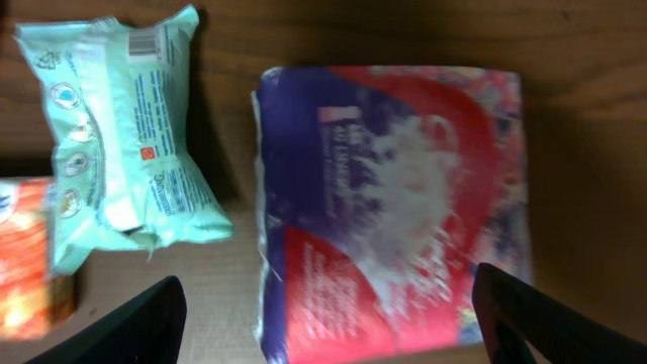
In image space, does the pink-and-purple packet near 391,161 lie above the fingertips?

yes

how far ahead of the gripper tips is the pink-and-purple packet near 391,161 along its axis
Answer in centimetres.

5.8

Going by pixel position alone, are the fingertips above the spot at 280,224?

no

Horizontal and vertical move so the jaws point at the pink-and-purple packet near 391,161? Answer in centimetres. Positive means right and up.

(3.0, 2.1)

